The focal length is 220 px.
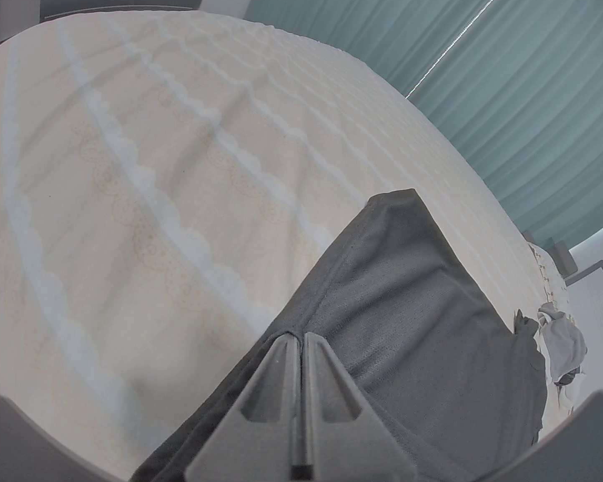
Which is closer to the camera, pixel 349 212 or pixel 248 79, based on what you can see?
pixel 349 212

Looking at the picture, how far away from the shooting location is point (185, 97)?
0.517 ft

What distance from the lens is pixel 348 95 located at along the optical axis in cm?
38.5

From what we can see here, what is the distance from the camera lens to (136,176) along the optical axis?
108 millimetres

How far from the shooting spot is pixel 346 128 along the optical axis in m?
0.282

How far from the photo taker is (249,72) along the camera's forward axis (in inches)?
9.39

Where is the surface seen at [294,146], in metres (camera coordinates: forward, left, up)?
(0.197, 0.006, 0.091)

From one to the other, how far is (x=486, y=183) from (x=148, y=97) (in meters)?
1.817

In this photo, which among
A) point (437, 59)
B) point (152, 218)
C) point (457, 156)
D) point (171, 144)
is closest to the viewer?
point (152, 218)

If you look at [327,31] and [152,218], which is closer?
[152,218]

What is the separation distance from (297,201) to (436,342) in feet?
0.542

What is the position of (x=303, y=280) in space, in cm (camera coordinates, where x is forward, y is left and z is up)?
(13.4, -0.2, -2.5)

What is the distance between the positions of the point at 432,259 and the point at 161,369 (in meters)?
0.225

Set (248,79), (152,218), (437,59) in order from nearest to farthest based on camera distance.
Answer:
(152,218) → (248,79) → (437,59)

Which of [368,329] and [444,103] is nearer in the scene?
[368,329]

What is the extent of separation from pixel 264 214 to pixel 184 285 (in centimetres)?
6.9

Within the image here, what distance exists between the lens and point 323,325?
11.8cm

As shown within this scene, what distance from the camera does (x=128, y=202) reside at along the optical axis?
10.1 cm

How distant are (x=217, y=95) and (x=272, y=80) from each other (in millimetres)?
118

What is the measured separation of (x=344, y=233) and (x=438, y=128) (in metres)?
1.564

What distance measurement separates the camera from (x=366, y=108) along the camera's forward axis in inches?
15.41

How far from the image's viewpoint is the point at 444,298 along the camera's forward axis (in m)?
0.179

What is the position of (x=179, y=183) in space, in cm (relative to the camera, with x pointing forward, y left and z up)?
(12.3, 7.8, 3.6)
